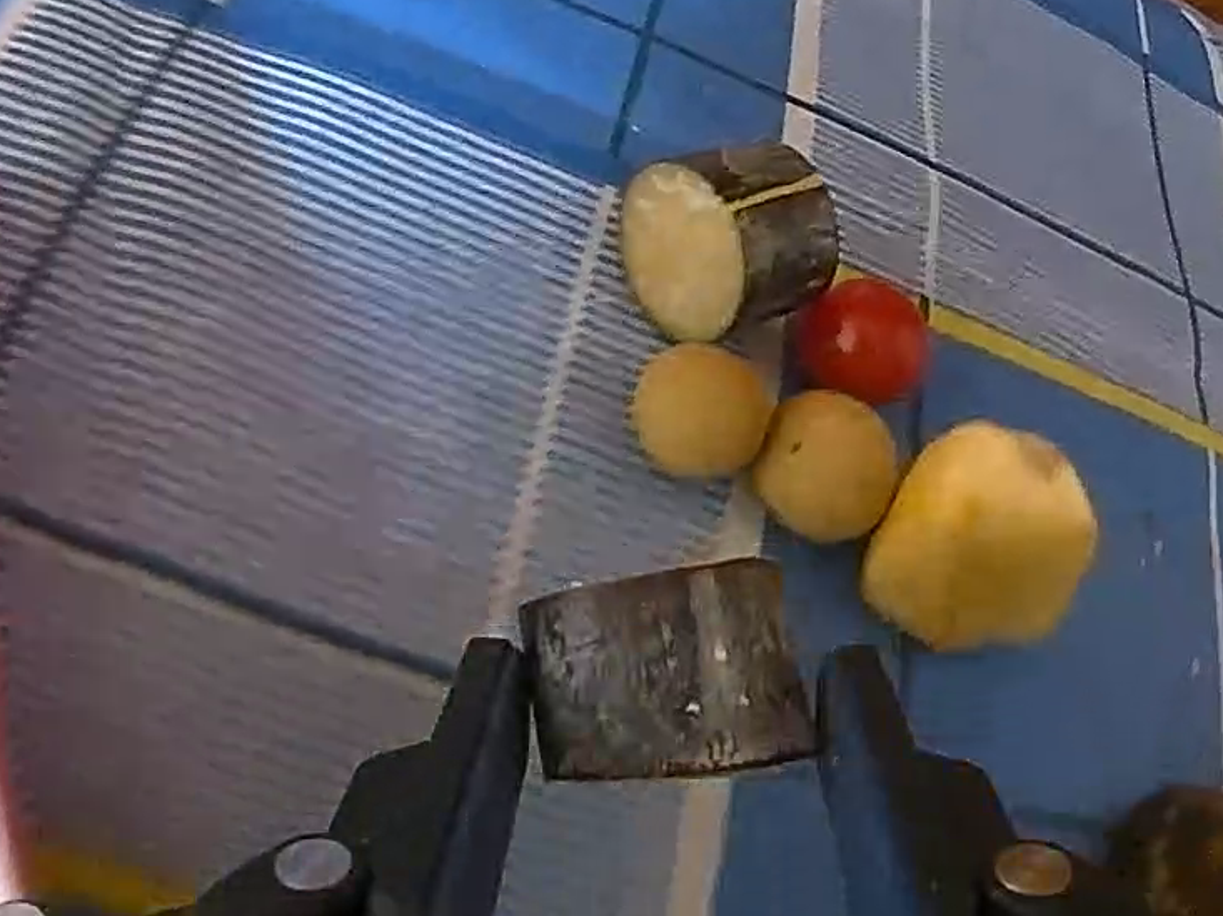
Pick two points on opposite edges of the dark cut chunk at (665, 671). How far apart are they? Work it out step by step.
True size ~ 2.3 cm
Edges: (648, 573), (684, 780)
Size in pixels = sqrt((684 - 648)**2 + (780 - 573)**2) = 210 px
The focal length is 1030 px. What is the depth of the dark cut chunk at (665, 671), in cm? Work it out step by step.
Distance from the camera = focal length * true size / size in pixels = 1030 * 2.3 / 210 = 11.3 cm
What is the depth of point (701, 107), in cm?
23.1
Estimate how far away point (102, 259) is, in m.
0.16
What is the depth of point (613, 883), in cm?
14.8
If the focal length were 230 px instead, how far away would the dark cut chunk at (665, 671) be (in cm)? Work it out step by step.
Distance from the camera = focal length * true size / size in pixels = 230 * 2.3 / 210 = 2.5 cm
